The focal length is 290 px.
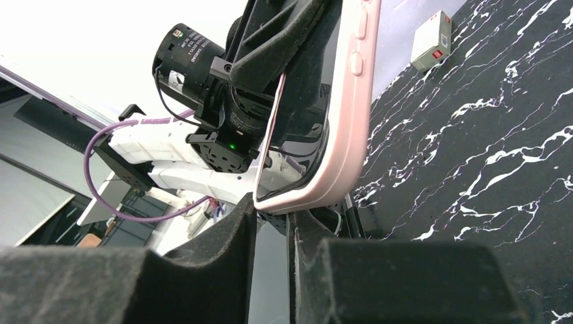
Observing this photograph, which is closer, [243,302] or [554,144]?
[243,302]

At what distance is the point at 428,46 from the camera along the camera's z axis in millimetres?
495

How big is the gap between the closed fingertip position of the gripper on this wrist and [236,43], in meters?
0.107

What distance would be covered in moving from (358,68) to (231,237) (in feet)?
0.193

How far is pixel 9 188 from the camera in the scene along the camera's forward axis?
2518 mm

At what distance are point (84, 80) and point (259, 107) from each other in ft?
2.073

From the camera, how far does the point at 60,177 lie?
2.670 metres

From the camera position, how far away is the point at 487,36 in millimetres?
431

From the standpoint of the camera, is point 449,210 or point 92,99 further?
point 92,99

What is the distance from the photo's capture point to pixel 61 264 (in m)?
0.033

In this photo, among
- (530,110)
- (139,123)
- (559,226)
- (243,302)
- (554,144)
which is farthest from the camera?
(139,123)

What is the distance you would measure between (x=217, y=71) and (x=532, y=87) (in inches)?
13.44

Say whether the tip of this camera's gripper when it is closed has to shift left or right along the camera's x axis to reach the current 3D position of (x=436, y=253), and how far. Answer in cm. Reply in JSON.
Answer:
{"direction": "right", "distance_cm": 2.5}

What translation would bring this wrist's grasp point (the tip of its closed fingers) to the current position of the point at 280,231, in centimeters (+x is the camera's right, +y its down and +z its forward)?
(-0.2, 8.2, 29.4)

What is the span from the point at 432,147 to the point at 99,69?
690 millimetres

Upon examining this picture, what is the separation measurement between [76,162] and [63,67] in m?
2.602

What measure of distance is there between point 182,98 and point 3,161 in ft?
10.926

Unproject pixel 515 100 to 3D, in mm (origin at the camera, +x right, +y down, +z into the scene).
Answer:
(257, -73, 326)

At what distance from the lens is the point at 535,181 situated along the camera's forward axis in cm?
25.9

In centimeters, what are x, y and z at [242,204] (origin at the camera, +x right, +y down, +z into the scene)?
(-1.9, 1.7, 12.3)

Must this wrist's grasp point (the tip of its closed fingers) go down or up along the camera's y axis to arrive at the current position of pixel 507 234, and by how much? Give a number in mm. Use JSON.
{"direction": "down", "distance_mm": 44}

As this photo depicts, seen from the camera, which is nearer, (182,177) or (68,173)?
(182,177)

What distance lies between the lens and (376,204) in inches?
17.05

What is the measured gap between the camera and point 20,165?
258.9 cm

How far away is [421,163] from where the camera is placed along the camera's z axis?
40.0 centimetres

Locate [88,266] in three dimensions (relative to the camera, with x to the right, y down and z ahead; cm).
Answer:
(-2.2, 1.1, 3.3)

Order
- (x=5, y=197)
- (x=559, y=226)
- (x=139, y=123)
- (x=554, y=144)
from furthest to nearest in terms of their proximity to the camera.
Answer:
(x=5, y=197)
(x=139, y=123)
(x=554, y=144)
(x=559, y=226)
